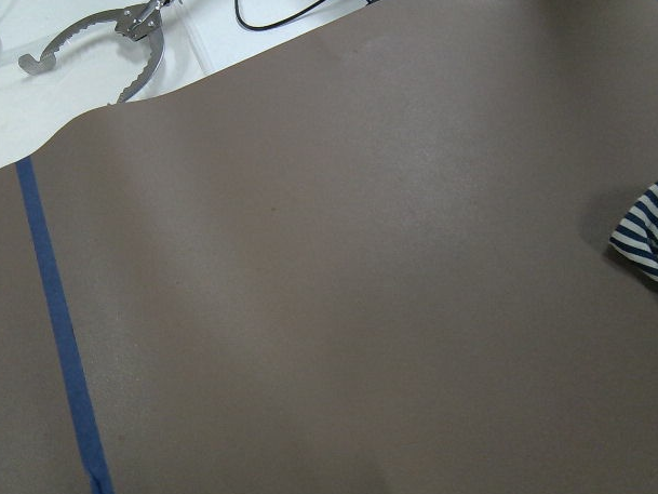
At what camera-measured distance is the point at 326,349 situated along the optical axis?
0.231 metres

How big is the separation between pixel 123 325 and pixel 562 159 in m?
0.240

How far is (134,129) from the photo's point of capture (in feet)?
1.020

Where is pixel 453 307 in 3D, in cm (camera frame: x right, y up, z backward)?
(5.8, -2.8, -23.3)

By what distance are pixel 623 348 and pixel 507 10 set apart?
224 millimetres

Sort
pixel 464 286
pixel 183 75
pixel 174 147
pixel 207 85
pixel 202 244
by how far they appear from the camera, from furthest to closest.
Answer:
1. pixel 183 75
2. pixel 207 85
3. pixel 174 147
4. pixel 202 244
5. pixel 464 286

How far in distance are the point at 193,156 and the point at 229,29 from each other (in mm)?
273

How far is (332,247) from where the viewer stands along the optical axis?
0.257m

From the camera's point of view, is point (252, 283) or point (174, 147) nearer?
point (252, 283)

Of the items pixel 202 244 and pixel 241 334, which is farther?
pixel 202 244

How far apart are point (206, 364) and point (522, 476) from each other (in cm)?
14.3

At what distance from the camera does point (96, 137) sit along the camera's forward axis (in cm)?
30.9

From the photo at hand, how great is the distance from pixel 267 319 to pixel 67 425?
0.334 feet

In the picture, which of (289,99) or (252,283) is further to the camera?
(289,99)

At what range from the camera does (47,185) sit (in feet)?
0.978

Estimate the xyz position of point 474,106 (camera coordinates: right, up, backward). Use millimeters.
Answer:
(84, 80, -289)

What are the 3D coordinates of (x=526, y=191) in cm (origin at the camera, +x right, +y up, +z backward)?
(10.1, 2.8, -25.7)

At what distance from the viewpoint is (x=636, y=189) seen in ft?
0.819

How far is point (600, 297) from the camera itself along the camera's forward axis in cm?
22.5

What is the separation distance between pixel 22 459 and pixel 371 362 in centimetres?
16.2

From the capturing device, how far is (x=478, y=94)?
0.293 m

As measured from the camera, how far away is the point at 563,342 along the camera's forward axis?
218 mm

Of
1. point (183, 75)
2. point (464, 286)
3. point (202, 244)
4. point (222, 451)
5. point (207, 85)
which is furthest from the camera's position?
point (183, 75)
